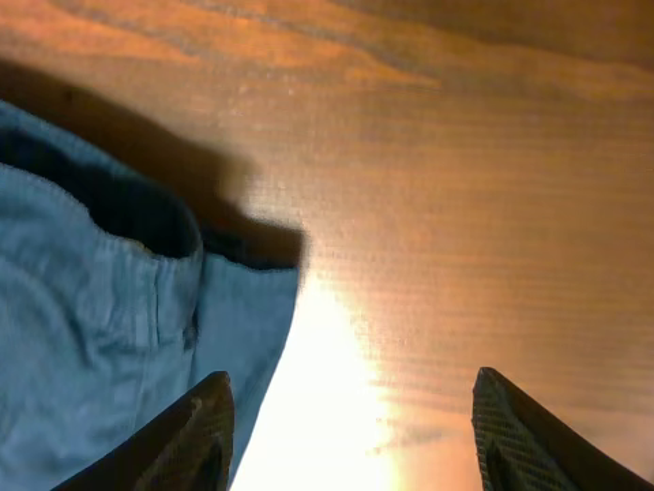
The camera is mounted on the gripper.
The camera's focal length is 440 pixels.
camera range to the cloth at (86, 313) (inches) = 8.2
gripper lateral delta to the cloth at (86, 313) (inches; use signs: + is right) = -5.0
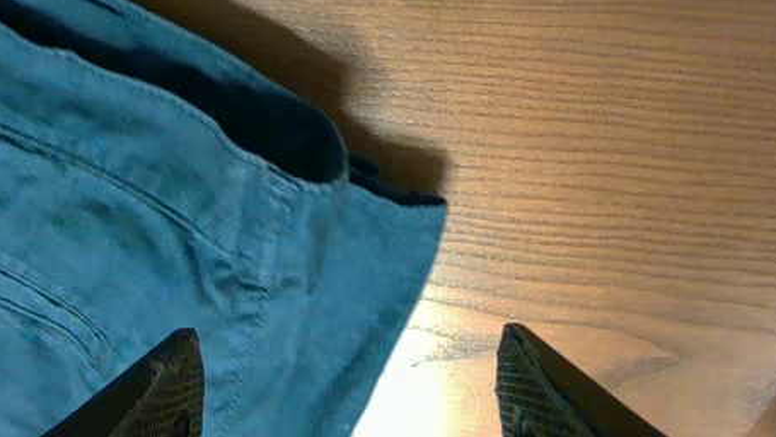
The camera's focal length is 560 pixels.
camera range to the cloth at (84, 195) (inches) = 8.7
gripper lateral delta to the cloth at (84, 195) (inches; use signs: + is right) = -4.2
